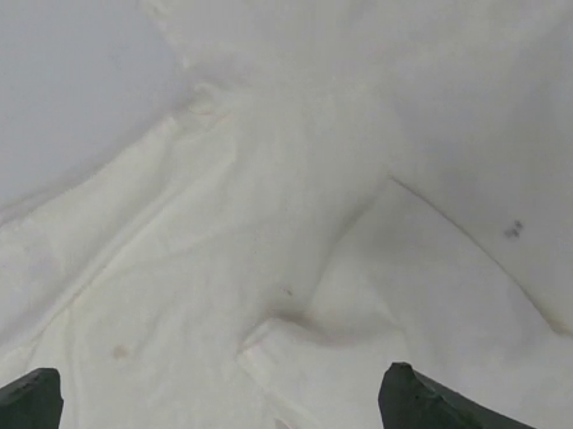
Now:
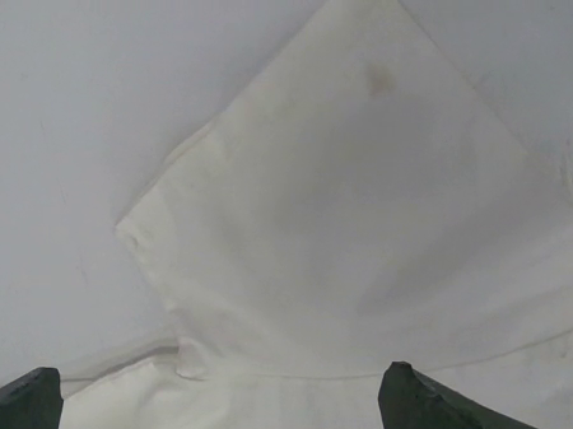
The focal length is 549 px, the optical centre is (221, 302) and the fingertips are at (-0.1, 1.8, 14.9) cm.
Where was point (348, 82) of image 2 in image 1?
out of view
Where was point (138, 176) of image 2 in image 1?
out of view
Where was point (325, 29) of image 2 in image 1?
out of view
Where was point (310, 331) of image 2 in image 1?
[305, 50]
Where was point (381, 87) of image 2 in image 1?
out of view
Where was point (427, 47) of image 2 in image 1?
out of view
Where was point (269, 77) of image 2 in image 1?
out of view
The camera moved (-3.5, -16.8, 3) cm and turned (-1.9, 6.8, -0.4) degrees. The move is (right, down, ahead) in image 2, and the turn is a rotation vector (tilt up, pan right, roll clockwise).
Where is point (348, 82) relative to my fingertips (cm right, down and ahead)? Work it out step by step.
Same point in image 1: out of view, so can't triangulate
Depth ≈ 24.8 cm
Right of the camera = (x - centre x) * depth / focal length = (348 - 221) * 24.8 / 549 = 5.7 cm
Down from the camera = (y - centre y) * depth / focal length = (82 - 302) * 24.8 / 549 = -9.9 cm
From the fingertips = (right, down, depth) - fingertips = (5.7, -9.9, 24.8) - (-0.1, 1.8, 14.9) = (5.8, -11.7, 9.9) cm
Between the fingers? no
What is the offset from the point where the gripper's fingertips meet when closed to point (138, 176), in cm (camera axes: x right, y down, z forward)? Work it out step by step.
Same point in image 1: out of view, so can't triangulate
Depth ≈ 30.6 cm
Right of the camera = (x - centre x) * depth / focal length = (138 - 221) * 30.6 / 549 = -4.6 cm
Down from the camera = (y - centre y) * depth / focal length = (176 - 302) * 30.6 / 549 = -7.0 cm
From the fingertips = (right, down, depth) - fingertips = (-4.6, -7.0, 30.6) - (-0.1, 1.8, 14.9) = (-4.5, -8.8, 15.7) cm
Between the fingers? no
